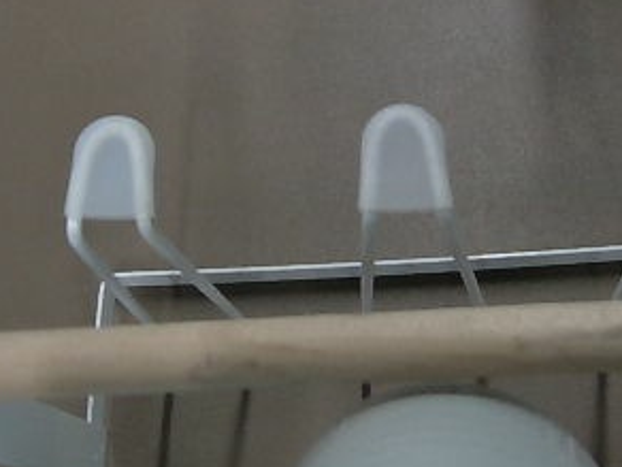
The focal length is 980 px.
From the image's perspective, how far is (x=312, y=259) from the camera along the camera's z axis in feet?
1.247

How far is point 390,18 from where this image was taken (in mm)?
410

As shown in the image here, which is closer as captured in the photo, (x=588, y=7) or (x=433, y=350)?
(x=433, y=350)

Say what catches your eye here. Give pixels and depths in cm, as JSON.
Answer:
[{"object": "peg", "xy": [375, 335], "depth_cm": 19.1}]

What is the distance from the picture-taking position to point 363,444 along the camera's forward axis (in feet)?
0.560

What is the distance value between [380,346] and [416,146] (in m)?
0.052

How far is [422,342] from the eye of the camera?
0.189 m

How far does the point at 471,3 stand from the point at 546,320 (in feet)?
0.817

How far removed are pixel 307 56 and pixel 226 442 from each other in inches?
6.23

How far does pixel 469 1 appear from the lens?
407mm

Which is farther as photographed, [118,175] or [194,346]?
[118,175]

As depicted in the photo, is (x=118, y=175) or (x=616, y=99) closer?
(x=118, y=175)

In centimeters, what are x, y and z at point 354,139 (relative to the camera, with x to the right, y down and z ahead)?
(1.8, -3.8, 39.4)

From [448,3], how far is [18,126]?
7.43 inches

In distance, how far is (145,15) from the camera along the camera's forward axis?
1.400ft

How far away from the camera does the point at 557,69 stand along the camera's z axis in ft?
1.286

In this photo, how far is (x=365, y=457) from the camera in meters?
0.166

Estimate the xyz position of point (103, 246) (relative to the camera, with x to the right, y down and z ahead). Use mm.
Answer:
(-82, 5, 394)
